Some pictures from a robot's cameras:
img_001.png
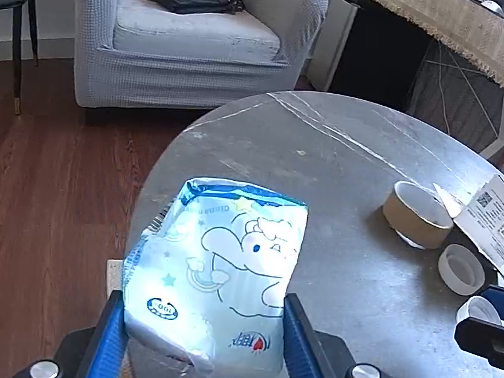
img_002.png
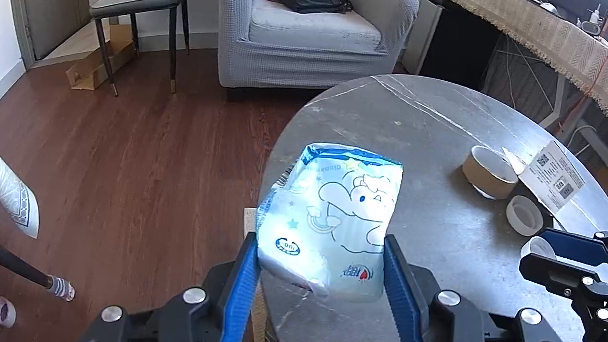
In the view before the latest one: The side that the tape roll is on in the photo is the right.
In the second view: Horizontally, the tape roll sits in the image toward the right.
